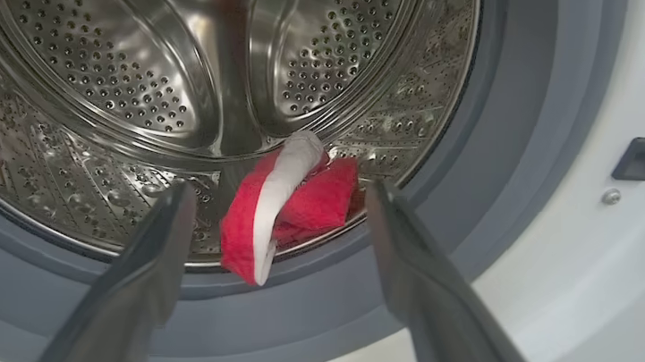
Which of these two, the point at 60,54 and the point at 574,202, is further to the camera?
the point at 60,54

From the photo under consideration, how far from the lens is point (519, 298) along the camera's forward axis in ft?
0.862

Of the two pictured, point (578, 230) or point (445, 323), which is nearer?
point (445, 323)

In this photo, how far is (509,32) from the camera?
0.188 m

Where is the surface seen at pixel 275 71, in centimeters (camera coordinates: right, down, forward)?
(-5.7, -13.1, 51.3)

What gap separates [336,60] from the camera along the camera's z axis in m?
0.511

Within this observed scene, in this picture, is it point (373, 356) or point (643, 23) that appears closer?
point (643, 23)

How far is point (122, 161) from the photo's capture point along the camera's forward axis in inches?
20.66

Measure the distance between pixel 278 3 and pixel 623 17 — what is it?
369mm

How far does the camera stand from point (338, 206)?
0.958 feet

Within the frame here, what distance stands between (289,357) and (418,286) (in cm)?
19.8

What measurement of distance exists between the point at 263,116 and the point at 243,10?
0.432 ft

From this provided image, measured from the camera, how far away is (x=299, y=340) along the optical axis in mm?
250

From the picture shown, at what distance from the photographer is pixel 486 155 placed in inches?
8.59

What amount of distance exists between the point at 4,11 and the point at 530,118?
0.526 m

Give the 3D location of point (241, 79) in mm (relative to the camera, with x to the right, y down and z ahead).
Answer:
(-98, -122, 516)

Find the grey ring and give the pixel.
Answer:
[219,326]

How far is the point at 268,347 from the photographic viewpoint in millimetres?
250
